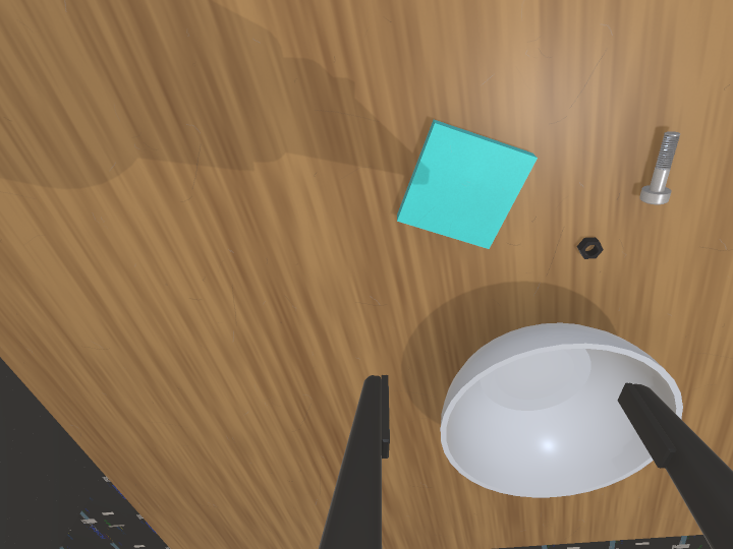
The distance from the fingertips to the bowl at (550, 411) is 0.192m.
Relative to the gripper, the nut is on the right.
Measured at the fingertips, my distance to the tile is 0.112m.
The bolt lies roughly 0.143m from the fingertips.
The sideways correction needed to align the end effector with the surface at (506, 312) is 0.040m to the right.
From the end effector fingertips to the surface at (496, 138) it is 0.124m.
